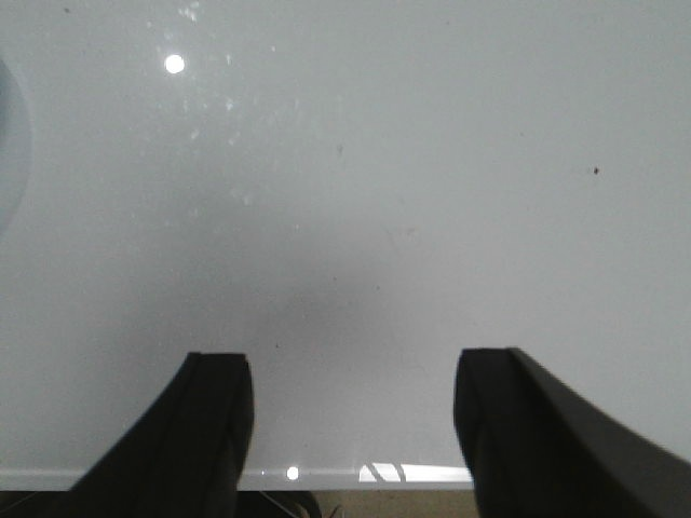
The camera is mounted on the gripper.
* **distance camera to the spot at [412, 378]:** 11.4 inches
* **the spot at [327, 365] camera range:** 11.4 inches
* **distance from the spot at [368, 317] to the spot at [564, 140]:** 6.2 inches
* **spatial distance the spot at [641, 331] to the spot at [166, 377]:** 10.3 inches
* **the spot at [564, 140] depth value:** 12.6 inches
